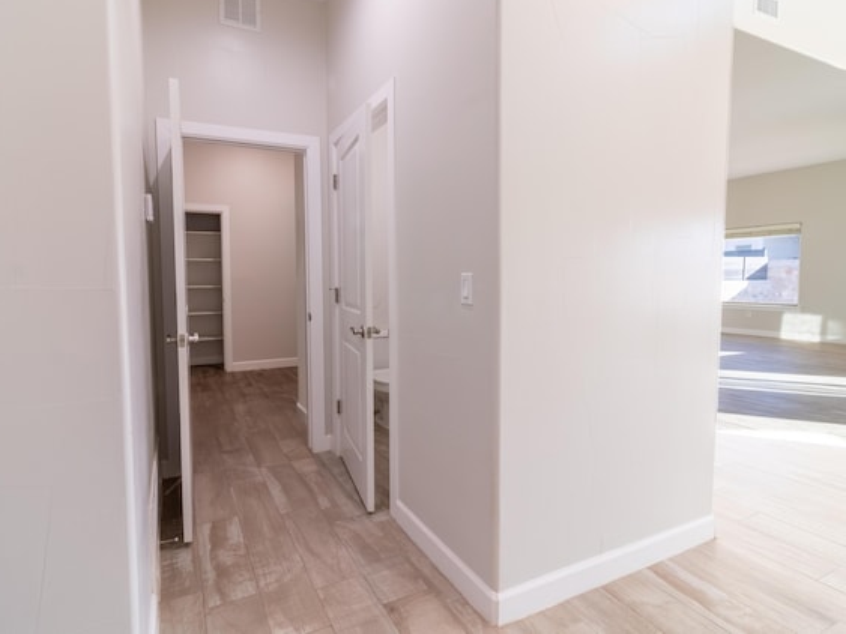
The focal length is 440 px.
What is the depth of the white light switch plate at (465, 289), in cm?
167.6
